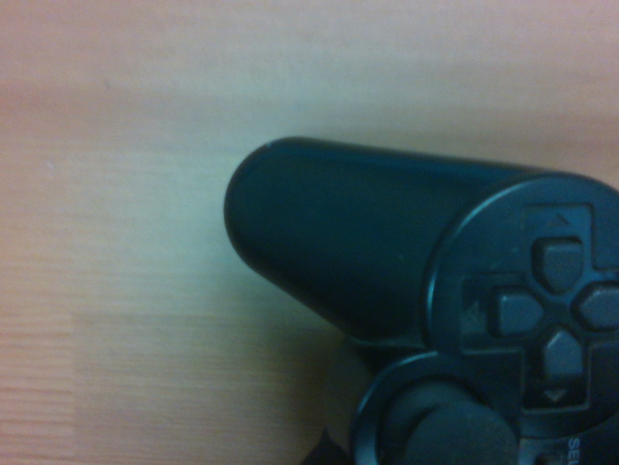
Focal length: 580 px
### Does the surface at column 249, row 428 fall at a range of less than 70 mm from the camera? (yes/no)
no

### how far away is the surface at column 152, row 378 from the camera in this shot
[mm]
135 mm

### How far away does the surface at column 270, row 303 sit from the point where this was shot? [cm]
13.5 cm

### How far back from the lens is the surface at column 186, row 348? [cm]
13.5 cm

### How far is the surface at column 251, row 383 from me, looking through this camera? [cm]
13.6 cm

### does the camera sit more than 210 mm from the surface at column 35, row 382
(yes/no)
no

